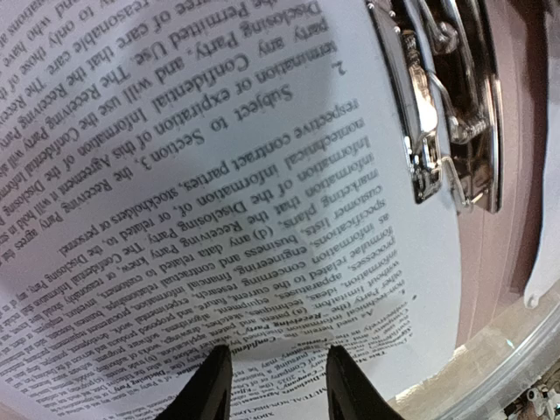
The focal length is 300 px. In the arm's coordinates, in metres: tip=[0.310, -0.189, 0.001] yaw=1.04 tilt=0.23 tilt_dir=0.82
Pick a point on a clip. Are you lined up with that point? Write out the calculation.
Clip: at (423, 105)
Going straight down, the gripper lands at: (277, 356)
Offset right in the image ≈ 0.037 m
Offset up in the image ≈ 0.082 m
Image right, in the arm's axes = (cos(yaw), sin(yaw)) = (cos(1.04), sin(1.04)) = (0.506, 0.862)
Image up, in the arm's axes = (-sin(yaw), cos(yaw)) = (-0.862, 0.506)
Move = offset right · image right + offset up · image up = 0.037 · (0.506, 0.862) + 0.082 · (-0.862, 0.506) = (-0.052, 0.073) m
New position = tip + move = (0.310, -0.189) + (-0.052, 0.073) = (0.258, -0.116) m
Length of the move = √((-0.052)² + 0.073²) = 0.090 m
Lined up (within 0.02 m)? 0.090 ≥ 0.02, so no
